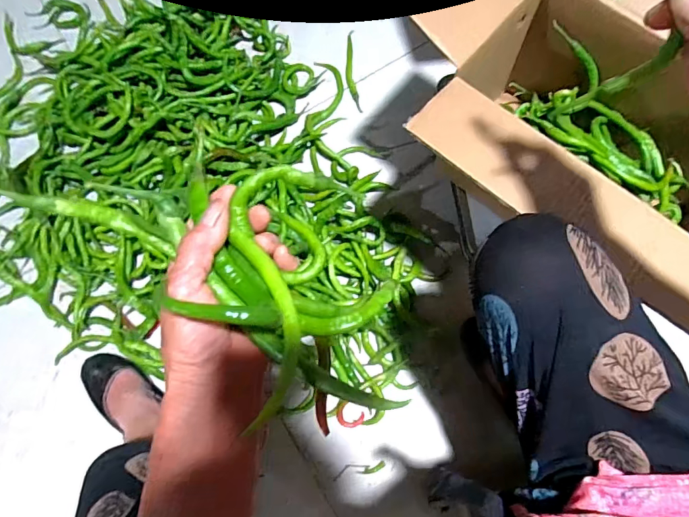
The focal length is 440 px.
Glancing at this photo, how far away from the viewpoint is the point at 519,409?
14.89 inches

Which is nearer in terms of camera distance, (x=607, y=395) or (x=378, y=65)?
(x=607, y=395)

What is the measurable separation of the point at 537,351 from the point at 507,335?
2.5 cm

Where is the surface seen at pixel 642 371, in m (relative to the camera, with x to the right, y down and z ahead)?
(0.226, 0.085, 0.311)

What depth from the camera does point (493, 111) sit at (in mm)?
464

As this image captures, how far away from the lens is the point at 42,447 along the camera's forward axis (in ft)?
2.412

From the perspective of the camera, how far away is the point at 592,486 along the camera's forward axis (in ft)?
1.131

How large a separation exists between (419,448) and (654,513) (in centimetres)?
38.9

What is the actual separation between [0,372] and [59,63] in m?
0.612

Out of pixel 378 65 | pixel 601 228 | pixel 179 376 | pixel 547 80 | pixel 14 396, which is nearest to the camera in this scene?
pixel 179 376

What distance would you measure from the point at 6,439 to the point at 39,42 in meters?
0.801

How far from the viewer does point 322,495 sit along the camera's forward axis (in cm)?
67.2

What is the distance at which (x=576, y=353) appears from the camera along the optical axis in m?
0.311

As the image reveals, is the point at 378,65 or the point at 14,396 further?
the point at 378,65

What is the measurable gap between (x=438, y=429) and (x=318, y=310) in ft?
1.521

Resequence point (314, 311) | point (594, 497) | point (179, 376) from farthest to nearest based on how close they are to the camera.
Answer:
point (594, 497), point (314, 311), point (179, 376)

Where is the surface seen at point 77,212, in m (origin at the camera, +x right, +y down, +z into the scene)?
(-0.166, -0.029, 0.288)

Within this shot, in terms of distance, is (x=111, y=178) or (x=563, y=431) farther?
(x=111, y=178)

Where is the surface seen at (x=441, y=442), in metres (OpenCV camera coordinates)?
(0.152, 0.287, 0.670)

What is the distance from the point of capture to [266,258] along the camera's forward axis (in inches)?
11.82

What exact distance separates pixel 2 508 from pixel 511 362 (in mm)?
817

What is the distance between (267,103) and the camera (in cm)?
86.8

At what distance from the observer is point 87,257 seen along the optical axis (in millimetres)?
790
